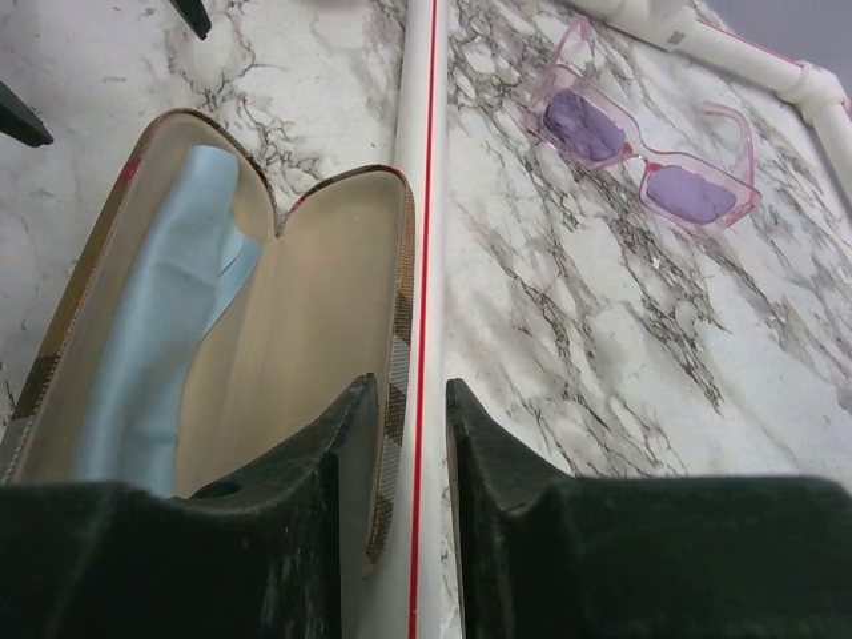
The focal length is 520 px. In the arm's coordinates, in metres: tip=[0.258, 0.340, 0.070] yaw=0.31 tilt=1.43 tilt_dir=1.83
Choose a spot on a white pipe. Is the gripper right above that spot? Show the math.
White pipe: at (401, 606)
Going straight down, the gripper lands at: (400, 403)
Gap right in the picture: about 0.009 m
Gap up in the picture: about -0.052 m
Picture right, in the arm's axes = (cos(yaw), sin(yaw)) = (cos(0.31), sin(0.31)) = (0.952, 0.305)
Picture up, in the arm's axes = (-sin(yaw), cos(yaw)) = (-0.305, 0.952)
Move = gap right * picture right + gap up * picture up = 0.009 * (0.952, 0.305) + (-0.052) * (-0.305, 0.952) = (0.024, -0.047) m
New position = tip + move = (0.258, 0.340) + (0.024, -0.047) = (0.282, 0.293) m
Length of the move = sqrt(0.024^2 + (-0.047)^2) = 0.053 m
Lined up (within 0.02 m)? 0.053 >= 0.02, so no
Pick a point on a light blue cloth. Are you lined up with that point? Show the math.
Light blue cloth: at (196, 260)
Going straight down, the gripper lands at: (400, 403)
Gap right in the picture: about -0.068 m
Gap up in the picture: about 0.052 m
Picture right, in the arm's axes = (cos(yaw), sin(yaw)) = (cos(0.31), sin(0.31)) = (0.952, 0.305)
Picture up, in the arm's axes = (-sin(yaw), cos(yaw)) = (-0.305, 0.952)
Move = gap right * picture right + gap up * picture up = -0.068 * (0.952, 0.305) + 0.052 * (-0.305, 0.952) = (-0.081, 0.029) m
New position = tip + move = (0.258, 0.340) + (-0.081, 0.029) = (0.177, 0.369) m
Length of the move = sqrt((-0.081)^2 + 0.029^2) = 0.086 m
Lined up (within 0.02 m)? 0.086 >= 0.02, so no
